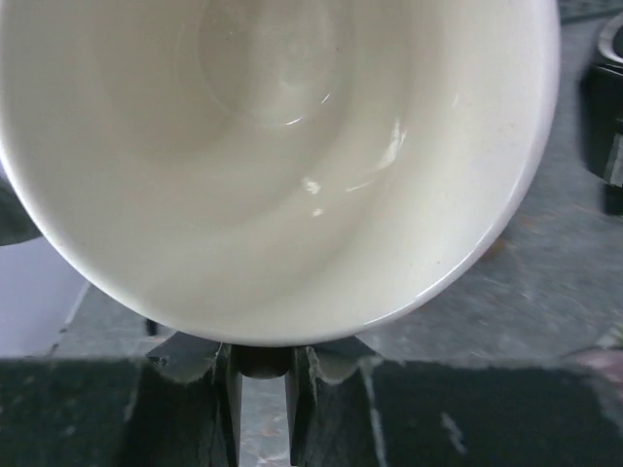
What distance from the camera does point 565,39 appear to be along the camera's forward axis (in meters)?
0.429

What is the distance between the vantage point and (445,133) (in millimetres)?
93

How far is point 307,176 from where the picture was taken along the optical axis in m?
0.116

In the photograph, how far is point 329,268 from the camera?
9.4cm

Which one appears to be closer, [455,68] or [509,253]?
[455,68]

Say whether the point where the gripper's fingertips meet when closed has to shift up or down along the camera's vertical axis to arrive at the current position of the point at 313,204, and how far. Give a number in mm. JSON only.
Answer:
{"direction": "up", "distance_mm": 25}

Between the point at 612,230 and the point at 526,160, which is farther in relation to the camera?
the point at 612,230

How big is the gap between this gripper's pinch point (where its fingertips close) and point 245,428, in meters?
0.335

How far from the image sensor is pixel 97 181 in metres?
0.085

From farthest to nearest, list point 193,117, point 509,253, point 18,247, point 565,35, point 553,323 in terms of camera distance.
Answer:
point 18,247
point 565,35
point 509,253
point 553,323
point 193,117

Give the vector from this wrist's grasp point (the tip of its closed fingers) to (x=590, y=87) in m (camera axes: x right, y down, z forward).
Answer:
(0.199, -0.114, 0.146)

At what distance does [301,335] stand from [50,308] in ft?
2.701

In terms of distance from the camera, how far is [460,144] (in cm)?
8.9

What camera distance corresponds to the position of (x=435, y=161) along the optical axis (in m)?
0.094

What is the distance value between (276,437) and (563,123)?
0.390 m

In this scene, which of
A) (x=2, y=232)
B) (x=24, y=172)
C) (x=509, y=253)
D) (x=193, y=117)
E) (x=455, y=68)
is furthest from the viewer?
(x=509, y=253)

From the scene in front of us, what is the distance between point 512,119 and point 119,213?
79 mm

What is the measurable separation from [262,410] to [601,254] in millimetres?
324

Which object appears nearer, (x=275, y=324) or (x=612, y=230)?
(x=275, y=324)

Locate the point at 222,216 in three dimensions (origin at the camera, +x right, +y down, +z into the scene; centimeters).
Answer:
(-2.3, -0.4, 10.4)

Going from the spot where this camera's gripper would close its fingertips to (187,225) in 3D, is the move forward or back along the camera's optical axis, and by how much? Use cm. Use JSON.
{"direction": "back", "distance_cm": 5.1}

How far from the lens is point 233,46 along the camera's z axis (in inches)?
4.86

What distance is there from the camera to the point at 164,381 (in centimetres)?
4.0

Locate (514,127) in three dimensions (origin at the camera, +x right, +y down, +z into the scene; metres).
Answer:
(0.036, -0.019, 0.080)

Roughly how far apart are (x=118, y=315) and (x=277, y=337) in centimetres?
62.3

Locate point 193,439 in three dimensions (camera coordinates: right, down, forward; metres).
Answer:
(-0.016, 0.028, 0.056)

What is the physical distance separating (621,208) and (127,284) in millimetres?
343
